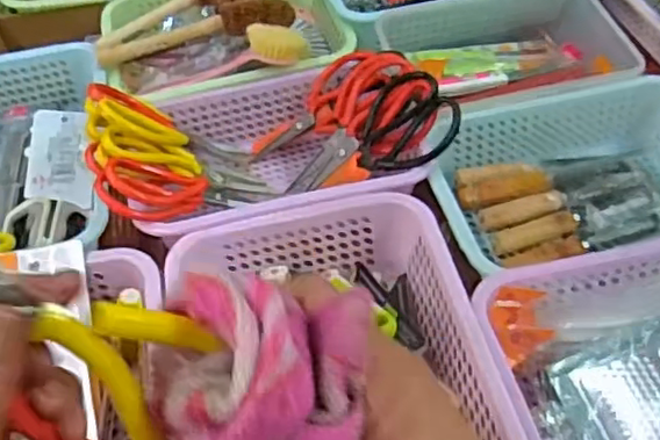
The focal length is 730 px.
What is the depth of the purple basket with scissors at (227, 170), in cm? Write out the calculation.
Edges: (85, 159), (460, 114)
Real size across the view ~ 40.3 cm
Apparent size = sqrt((460 - 85)**2 + (159 - 114)**2) = 378 px
Distance = focal length * real size / apparent size = 730 * 40.3 / 378 = 77.8 cm
